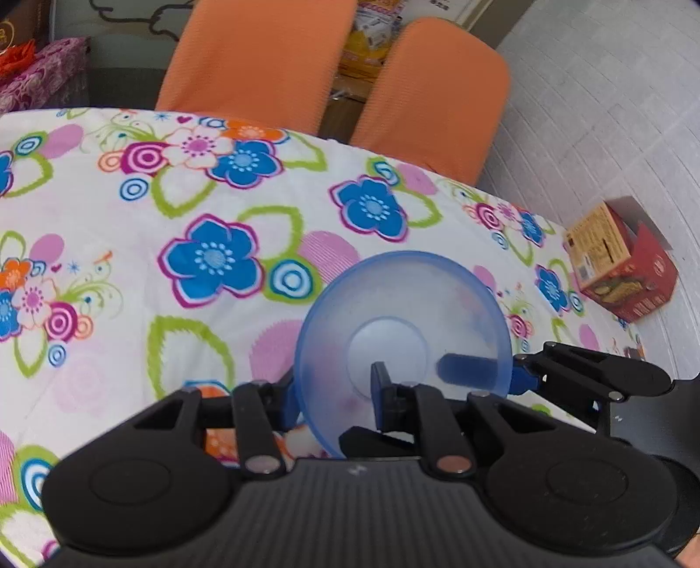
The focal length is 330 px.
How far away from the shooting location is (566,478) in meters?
0.046

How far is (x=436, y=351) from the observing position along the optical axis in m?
0.168

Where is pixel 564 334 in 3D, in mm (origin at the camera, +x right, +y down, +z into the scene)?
(267, 58, 368)

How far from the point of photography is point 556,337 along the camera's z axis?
0.357 metres

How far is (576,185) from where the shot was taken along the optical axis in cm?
67.9

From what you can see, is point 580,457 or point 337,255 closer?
point 580,457

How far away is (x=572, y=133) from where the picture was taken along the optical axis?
67.7cm

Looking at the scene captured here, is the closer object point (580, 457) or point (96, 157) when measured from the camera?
point (580, 457)

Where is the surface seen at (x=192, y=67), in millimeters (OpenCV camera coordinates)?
(-369, -487, 514)

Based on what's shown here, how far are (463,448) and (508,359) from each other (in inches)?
3.61

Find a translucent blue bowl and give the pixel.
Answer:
[403,306]

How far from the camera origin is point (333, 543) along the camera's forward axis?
0.038 m

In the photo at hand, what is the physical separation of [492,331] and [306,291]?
0.472 feet

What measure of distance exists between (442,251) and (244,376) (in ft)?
0.764

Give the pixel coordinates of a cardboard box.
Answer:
(621,262)

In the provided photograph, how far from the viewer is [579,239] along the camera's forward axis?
46.6 cm

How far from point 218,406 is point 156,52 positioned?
4.701 feet

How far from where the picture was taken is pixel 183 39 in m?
0.463

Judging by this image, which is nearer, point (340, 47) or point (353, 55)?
point (340, 47)

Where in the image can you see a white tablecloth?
(131, 262)
